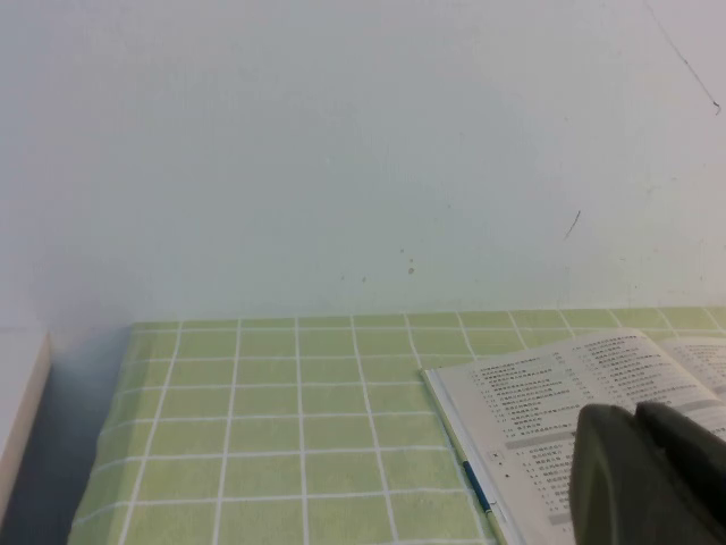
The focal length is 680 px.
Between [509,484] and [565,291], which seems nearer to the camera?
[509,484]

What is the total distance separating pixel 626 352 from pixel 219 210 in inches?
13.56

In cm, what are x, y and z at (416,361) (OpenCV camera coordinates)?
(4.6, 6.6, 55.3)

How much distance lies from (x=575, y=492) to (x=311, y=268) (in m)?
0.500

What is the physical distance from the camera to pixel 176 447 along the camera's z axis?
1.452 ft

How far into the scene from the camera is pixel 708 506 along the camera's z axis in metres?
0.082

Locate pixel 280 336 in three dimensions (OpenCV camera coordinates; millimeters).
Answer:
(-68, 49, 587)

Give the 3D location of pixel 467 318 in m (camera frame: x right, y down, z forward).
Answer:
(0.100, 0.035, 0.629)

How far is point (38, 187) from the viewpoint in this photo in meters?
0.543

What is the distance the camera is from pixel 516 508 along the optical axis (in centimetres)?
39.8

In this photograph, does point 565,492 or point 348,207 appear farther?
point 348,207

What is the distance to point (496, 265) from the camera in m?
0.625

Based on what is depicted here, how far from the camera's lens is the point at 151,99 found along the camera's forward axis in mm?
526

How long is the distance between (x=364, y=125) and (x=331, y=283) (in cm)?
14.4

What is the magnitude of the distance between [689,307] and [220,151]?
46.2 cm

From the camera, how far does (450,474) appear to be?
426 mm

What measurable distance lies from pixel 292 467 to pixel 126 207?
26.6 centimetres

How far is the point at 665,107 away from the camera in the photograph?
0.580 meters

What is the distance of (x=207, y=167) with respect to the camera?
1.820 feet

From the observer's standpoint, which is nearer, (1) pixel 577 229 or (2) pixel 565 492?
(2) pixel 565 492

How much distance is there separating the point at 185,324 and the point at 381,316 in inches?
6.89
